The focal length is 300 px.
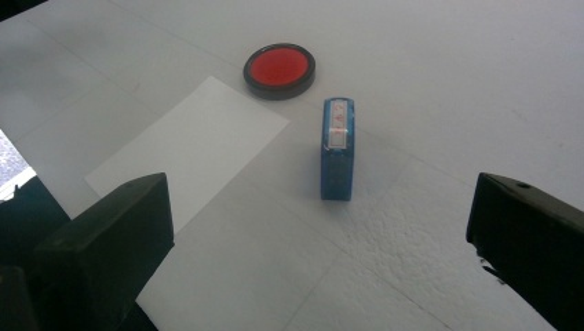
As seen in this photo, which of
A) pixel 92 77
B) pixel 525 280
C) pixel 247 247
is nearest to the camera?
pixel 525 280

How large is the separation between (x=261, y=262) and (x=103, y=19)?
0.396 m

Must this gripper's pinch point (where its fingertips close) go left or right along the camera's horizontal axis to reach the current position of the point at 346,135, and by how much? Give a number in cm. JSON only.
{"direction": "right", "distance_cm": 2.3}

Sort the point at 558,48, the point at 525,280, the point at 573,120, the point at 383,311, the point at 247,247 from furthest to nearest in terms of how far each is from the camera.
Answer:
the point at 558,48 → the point at 573,120 → the point at 247,247 → the point at 383,311 → the point at 525,280

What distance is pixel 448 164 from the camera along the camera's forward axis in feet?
0.730

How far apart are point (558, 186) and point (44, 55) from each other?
529 millimetres

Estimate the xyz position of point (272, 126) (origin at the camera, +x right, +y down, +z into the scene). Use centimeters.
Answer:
(-1.7, -3.4, 26.1)

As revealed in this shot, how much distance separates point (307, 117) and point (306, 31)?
13.1 cm

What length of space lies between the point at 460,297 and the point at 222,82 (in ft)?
0.871

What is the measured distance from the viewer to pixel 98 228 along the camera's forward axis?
60 mm

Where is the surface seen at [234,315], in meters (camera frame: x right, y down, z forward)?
(-0.035, 0.092, 0.183)

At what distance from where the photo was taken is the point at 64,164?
0.264m

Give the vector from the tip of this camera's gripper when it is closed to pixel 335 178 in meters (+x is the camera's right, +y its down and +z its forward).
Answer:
(0.020, 0.002, 0.081)

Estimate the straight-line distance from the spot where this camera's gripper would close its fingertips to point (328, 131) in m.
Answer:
0.072

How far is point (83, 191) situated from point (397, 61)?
304mm

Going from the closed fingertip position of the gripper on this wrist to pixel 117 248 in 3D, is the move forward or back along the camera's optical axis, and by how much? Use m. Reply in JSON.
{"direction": "back", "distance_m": 0.048}

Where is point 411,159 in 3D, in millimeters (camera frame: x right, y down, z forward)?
(91, -4, 228)

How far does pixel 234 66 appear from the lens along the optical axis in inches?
12.30

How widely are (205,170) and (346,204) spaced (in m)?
0.115

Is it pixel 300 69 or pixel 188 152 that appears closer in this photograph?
pixel 188 152

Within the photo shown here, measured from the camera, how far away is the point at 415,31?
0.314m

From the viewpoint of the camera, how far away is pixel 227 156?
9.77 inches

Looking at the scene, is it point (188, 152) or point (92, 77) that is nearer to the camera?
point (188, 152)

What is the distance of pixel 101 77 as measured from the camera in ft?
1.071

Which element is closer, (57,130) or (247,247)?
(247,247)

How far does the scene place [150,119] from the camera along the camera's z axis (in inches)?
11.13

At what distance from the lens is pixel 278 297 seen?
18.5 cm
